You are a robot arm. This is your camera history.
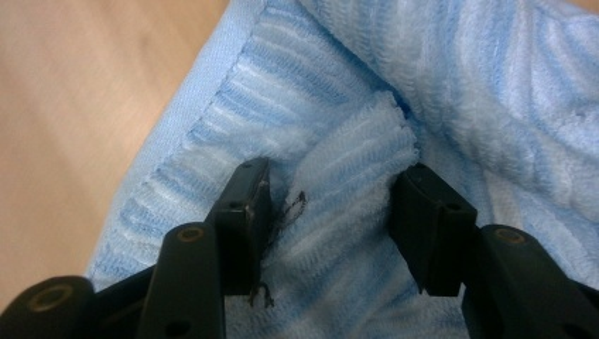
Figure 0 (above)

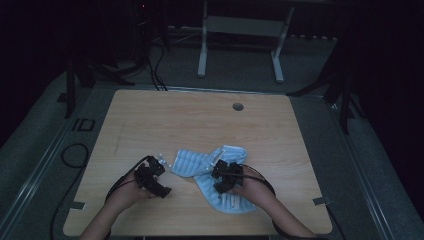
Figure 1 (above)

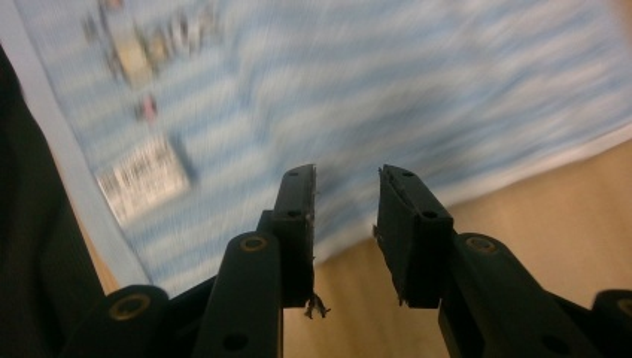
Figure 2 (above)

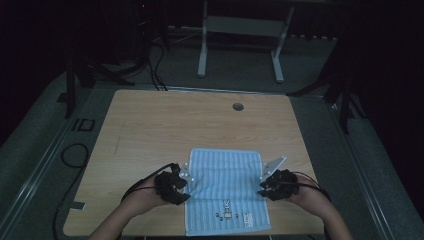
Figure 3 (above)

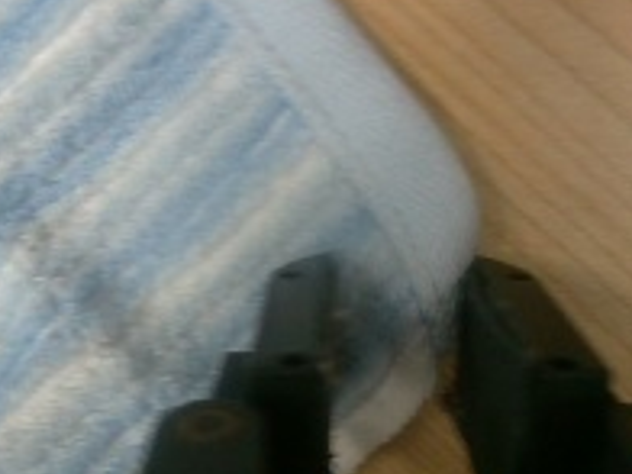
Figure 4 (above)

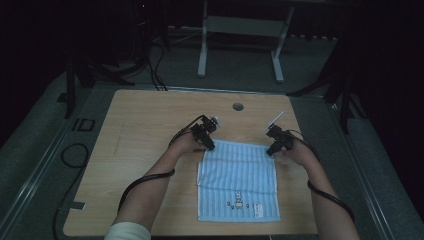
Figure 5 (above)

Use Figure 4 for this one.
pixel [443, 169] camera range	0.094 meters
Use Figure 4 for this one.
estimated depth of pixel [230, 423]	0.069 meters
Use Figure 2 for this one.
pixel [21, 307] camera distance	0.180 meters
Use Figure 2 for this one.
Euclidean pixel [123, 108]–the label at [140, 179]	0.037 meters
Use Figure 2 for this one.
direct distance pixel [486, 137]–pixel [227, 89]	0.132 meters
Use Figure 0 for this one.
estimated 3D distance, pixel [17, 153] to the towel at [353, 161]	0.126 meters
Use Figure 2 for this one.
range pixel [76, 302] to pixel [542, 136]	0.265 meters
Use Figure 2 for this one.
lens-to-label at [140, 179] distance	0.156 meters
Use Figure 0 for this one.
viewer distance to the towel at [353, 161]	0.094 meters
